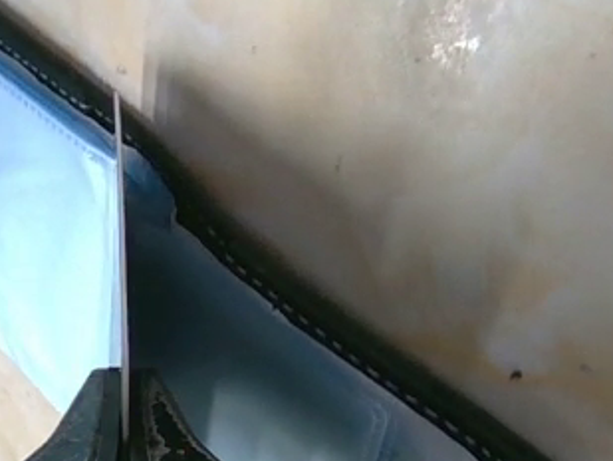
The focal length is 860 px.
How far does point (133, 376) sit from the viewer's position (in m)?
0.135

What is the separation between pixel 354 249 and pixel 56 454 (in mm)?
49

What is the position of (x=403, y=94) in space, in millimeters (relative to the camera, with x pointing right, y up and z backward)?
(11, 16, -104)

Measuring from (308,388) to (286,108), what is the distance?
0.133ft

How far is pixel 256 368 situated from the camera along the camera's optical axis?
5.29 inches

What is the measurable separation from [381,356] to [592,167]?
0.042 metres

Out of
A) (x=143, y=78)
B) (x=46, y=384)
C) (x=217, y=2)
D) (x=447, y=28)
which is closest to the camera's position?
(x=447, y=28)

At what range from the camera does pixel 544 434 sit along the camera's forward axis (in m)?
0.110

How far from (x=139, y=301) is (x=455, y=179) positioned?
0.067 metres

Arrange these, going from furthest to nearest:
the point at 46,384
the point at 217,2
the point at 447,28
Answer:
the point at 46,384 → the point at 217,2 → the point at 447,28

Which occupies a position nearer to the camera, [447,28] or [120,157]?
[447,28]

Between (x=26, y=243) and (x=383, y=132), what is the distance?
0.100 metres

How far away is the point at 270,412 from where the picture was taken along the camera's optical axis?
0.135 m

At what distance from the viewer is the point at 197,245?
135 mm

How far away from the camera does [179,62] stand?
0.434ft

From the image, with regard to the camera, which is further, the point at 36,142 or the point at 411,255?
the point at 36,142

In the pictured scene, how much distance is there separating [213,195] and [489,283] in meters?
0.051

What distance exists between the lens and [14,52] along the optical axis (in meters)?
0.159

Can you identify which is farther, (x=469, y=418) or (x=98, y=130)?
(x=98, y=130)

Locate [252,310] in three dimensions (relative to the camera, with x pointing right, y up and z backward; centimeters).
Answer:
(-0.8, -1.2, -13.0)

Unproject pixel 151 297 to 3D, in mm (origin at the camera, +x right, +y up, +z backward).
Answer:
(-27, -12, -147)

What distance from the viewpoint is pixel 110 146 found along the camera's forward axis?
14.6 centimetres

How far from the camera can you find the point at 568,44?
0.088 m
